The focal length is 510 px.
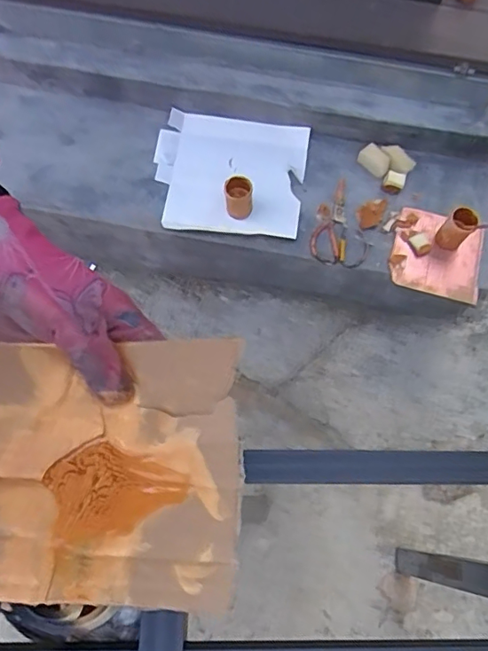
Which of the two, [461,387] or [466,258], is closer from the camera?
[466,258]

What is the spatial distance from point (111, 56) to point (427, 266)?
0.779 metres

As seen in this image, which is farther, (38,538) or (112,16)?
(112,16)

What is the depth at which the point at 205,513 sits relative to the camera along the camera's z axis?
10.86 inches

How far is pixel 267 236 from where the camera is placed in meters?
1.022

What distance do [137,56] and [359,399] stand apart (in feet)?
2.866

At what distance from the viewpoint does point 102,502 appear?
0.919 feet

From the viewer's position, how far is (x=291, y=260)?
104.6 cm

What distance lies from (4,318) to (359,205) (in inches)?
35.40

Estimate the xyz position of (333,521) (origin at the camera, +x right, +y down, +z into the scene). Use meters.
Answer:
(0.189, 0.417, 1.081)

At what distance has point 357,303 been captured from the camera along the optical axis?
3.814 ft

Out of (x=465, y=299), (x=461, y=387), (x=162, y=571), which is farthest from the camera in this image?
(x=461, y=387)

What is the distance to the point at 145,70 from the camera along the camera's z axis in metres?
1.053

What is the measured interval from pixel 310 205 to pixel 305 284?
178mm

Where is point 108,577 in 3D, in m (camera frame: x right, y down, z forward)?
(-0.070, 0.131, 0.265)

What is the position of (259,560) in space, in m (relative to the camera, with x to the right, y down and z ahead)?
(0.032, 0.485, 1.054)

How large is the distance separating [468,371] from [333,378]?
0.310 metres

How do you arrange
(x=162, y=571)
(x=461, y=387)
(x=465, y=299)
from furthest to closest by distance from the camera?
(x=461, y=387) → (x=465, y=299) → (x=162, y=571)

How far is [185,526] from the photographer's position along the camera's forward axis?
27.4cm

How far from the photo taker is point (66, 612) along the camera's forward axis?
14.34 inches

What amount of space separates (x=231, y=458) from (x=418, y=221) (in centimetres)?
89.5

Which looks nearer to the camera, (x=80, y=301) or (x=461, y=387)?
(x=80, y=301)

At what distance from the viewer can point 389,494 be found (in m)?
1.092
